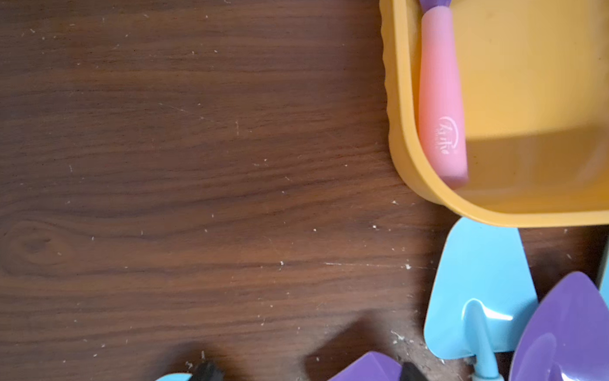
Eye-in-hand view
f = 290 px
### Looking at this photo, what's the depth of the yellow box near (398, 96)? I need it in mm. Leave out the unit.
134

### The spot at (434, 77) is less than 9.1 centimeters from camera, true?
nope

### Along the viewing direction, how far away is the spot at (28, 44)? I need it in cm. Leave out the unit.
19.6

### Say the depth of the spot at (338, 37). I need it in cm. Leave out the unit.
19.6

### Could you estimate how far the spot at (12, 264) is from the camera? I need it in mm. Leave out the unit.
194

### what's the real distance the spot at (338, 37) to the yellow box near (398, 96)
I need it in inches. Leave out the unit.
3.4

